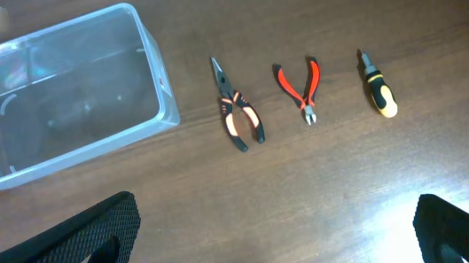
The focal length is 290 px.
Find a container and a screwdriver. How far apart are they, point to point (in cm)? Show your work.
Container: at (84, 96), depth: about 48.5 cm
Screwdriver: at (383, 98), depth: about 44.8 cm
Offset across the image: about 49.3 cm
Depth offset = 48.5 - 44.8 = 3.7 cm
Total distance = sqrt(offset across the image^2 + depth offset^2) = sqrt(49.3^2 + 3.7^2) = 49.4 cm
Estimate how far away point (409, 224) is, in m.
0.428
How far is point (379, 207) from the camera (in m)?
0.435
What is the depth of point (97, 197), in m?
0.446
